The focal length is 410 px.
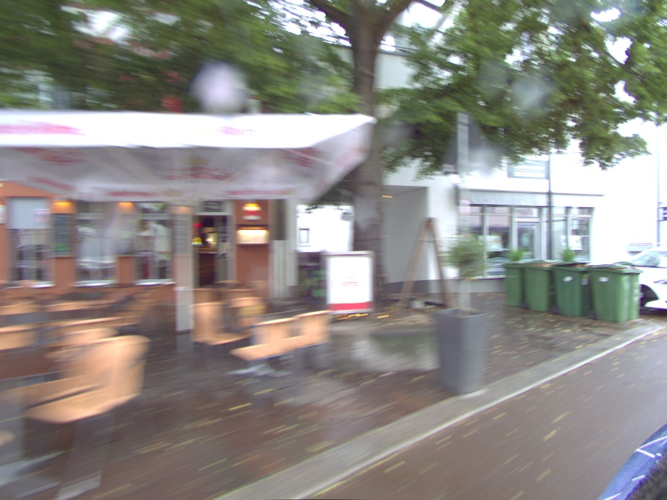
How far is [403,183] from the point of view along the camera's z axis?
12054mm

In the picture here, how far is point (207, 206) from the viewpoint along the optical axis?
9937mm

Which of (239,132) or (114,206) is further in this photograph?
(114,206)

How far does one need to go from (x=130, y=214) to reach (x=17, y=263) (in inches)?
120

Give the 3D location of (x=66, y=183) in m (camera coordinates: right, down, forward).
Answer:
(-4.16, -0.99, 6.27)

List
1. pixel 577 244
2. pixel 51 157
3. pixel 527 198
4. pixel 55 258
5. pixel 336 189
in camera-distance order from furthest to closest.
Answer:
pixel 577 244, pixel 527 198, pixel 55 258, pixel 336 189, pixel 51 157

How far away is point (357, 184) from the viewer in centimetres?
624

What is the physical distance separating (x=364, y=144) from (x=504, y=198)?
398 inches

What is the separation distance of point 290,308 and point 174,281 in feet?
13.6

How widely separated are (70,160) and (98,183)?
5.08ft

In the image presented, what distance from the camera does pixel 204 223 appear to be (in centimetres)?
1673

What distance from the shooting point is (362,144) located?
4.11 meters

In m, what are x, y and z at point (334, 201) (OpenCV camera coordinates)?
(0.01, -0.85, 7.41)

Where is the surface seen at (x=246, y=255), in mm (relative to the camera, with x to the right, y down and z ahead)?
(-2154, 129, 10095)

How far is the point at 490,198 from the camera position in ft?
41.9

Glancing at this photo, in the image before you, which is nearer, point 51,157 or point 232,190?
point 51,157

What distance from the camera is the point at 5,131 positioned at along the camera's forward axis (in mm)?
3178

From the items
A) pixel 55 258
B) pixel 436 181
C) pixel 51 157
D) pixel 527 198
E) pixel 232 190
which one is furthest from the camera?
pixel 527 198

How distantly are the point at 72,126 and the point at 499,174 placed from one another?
12311mm

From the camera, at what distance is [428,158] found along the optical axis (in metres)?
8.26

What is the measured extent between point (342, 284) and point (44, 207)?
25.6ft

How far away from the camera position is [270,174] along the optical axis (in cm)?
713
